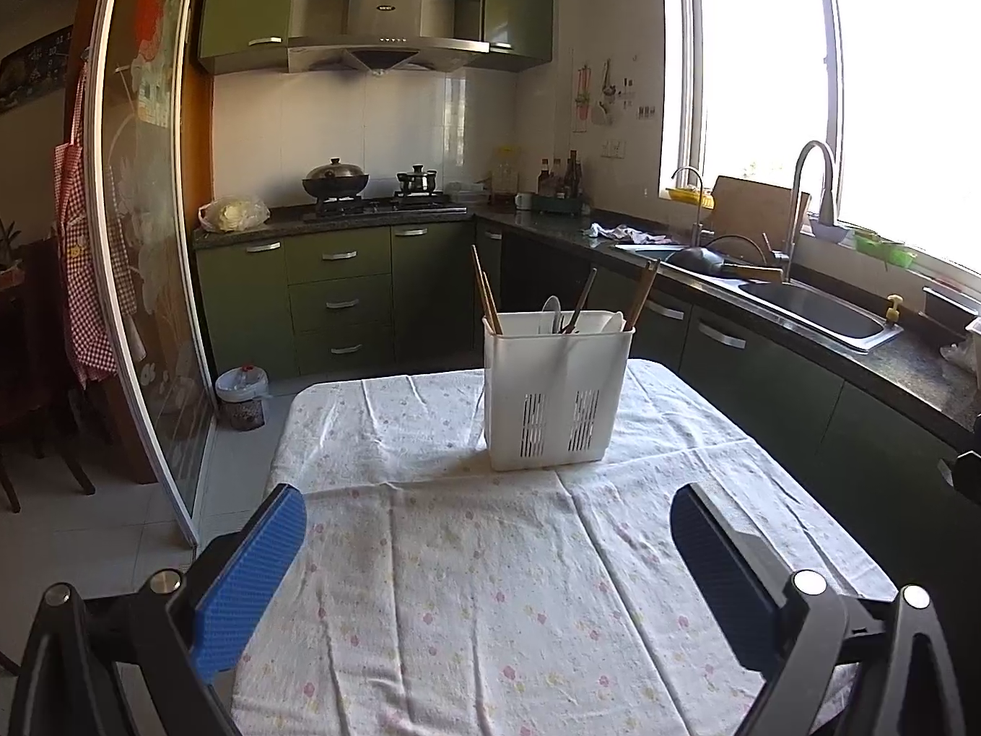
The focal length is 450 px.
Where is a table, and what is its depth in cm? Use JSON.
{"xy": [491, 616], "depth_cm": 30.7}
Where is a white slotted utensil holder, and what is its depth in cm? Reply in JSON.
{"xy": [556, 392], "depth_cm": 43.5}
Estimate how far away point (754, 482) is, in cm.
44.5
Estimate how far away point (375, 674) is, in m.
0.252
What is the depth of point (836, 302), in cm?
93.5
